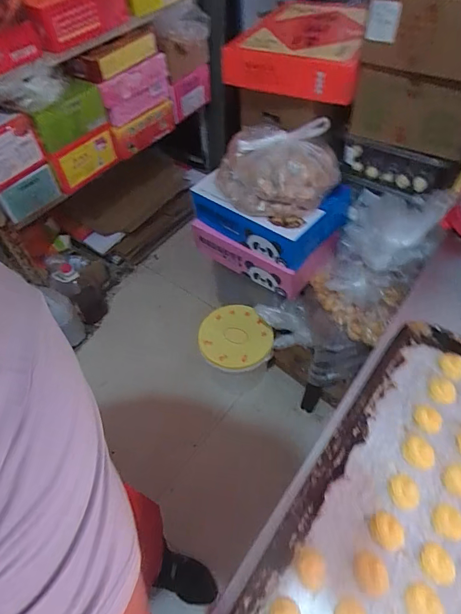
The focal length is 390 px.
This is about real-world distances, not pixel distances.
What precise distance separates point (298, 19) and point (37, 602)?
124.3 cm

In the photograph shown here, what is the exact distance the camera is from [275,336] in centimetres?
136.2

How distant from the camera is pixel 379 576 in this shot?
470 millimetres

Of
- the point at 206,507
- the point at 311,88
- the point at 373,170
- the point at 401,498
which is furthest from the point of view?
the point at 206,507

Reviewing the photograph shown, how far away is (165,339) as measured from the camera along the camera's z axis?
68.42 inches

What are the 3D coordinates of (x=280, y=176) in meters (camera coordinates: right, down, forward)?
(0.127, -0.333, 0.985)

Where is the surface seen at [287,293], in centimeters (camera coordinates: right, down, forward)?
(16.9, -3.9, 114.4)

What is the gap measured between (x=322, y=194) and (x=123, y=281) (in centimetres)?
114.3

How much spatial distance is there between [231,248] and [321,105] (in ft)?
1.50

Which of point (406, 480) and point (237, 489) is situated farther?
point (237, 489)

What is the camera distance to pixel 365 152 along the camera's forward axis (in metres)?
1.04

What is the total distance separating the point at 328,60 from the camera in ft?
2.93

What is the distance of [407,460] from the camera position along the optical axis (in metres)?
0.56

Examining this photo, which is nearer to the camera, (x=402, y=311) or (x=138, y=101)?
(x=402, y=311)

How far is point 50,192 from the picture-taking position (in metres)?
1.38

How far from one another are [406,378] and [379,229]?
1.561ft

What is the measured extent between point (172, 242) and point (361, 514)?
5.075ft

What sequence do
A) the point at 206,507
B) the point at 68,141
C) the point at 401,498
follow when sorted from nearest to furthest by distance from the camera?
the point at 401,498
the point at 68,141
the point at 206,507

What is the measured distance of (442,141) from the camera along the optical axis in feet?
3.02

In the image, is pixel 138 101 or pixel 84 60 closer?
pixel 84 60

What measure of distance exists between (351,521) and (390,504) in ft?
0.20

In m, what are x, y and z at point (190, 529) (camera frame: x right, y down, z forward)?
(-0.152, 0.853, 1.480)

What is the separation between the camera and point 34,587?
19.9 centimetres
